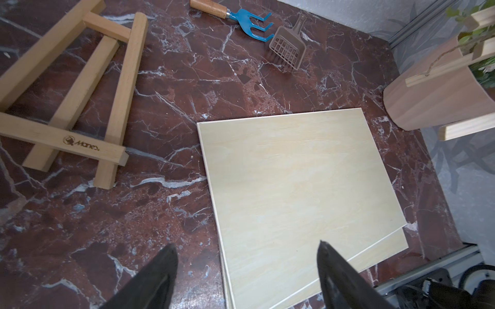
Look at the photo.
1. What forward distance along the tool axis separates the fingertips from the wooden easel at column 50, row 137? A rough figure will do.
0.12 metres.
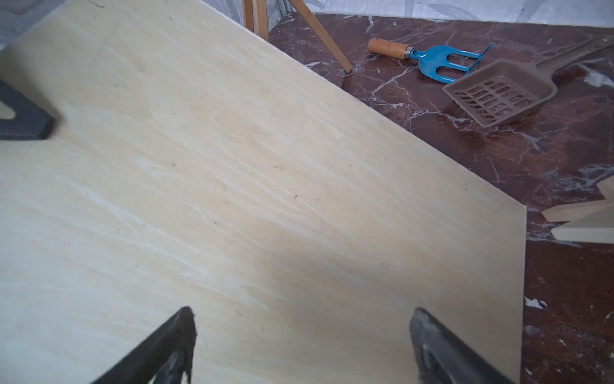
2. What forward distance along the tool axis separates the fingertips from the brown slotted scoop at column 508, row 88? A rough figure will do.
0.27 metres.
